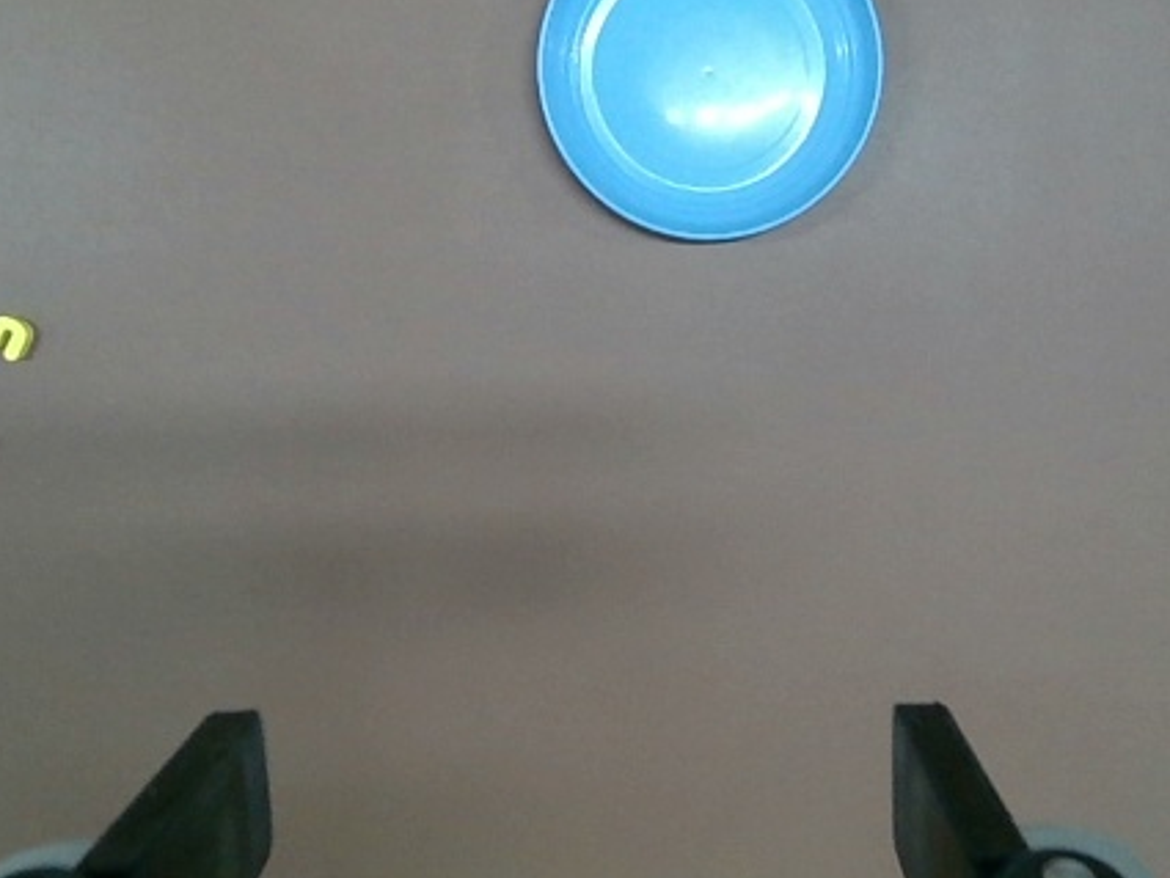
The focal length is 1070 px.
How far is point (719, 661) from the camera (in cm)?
65.6
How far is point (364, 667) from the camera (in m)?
0.662
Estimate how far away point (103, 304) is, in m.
0.649
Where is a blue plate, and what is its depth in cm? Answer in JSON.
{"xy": [711, 56], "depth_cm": 62.4}
